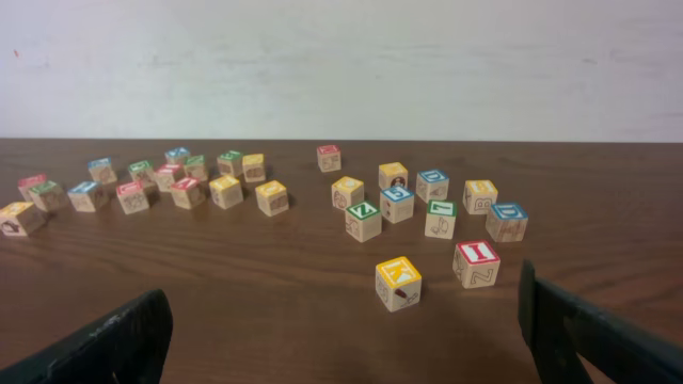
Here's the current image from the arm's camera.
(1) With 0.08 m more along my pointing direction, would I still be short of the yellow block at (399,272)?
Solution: Yep
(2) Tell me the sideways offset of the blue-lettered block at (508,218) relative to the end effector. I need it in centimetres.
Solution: Close to 17.5 cm to the right.
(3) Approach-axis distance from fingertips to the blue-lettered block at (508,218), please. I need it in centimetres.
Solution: Approximately 24.3 cm.
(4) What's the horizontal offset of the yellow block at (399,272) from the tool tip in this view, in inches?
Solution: That's 2.1 in to the right.
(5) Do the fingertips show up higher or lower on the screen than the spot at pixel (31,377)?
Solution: In the image, the fingertips appear higher than the spot at pixel (31,377).
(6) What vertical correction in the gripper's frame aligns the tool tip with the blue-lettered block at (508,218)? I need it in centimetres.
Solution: Go 10.3 cm down.
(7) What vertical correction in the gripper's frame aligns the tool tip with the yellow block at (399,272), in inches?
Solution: You'd move 4.6 in down.
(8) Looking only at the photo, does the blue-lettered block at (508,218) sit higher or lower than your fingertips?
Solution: In the photo, the blue-lettered block at (508,218) appears higher than the fingertips.
